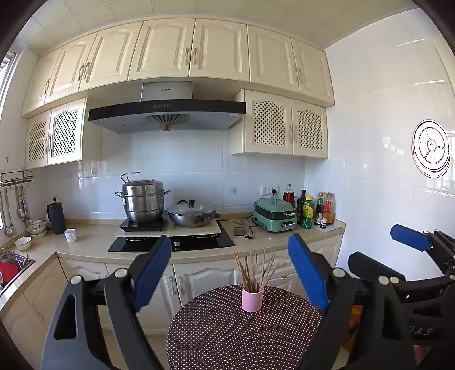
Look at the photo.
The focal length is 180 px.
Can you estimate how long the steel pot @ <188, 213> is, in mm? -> 308 mm
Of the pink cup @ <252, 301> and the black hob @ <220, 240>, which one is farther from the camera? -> The black hob
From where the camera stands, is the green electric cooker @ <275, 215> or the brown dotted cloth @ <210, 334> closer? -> The brown dotted cloth
